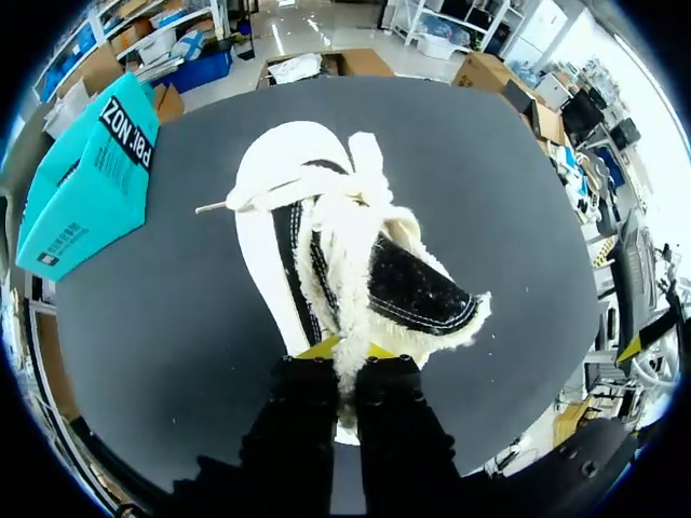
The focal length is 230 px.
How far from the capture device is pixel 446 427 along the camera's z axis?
198 mm

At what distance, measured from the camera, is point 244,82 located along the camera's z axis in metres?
1.331

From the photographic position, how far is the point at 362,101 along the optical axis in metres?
0.315

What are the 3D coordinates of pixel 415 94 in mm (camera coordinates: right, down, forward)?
(127, -300, 342)

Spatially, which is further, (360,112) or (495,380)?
(360,112)

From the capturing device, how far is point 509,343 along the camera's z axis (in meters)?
0.234

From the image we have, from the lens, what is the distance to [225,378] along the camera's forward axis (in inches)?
7.52

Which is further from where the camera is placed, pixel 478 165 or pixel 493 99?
pixel 493 99

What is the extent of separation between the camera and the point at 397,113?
316mm

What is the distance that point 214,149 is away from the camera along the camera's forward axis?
263 mm

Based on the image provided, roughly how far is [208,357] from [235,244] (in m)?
0.131

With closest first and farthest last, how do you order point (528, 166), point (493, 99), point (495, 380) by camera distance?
point (495, 380) < point (528, 166) < point (493, 99)

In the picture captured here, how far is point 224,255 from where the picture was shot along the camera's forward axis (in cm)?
22.7

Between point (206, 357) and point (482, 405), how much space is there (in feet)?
1.110

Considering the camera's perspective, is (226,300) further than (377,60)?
No

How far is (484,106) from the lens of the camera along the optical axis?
0.377m

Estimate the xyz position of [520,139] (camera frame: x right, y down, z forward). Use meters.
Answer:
(0.401, -0.263, 0.366)

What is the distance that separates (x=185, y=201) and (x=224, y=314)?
6.23 inches

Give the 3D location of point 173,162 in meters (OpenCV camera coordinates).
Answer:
(-0.265, -0.138, 0.252)

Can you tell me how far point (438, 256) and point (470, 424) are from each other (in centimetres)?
23.1

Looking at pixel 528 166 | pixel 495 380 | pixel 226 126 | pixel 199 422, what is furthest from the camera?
pixel 528 166

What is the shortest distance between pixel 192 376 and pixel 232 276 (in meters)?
0.130

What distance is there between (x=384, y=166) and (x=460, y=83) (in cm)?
167.8
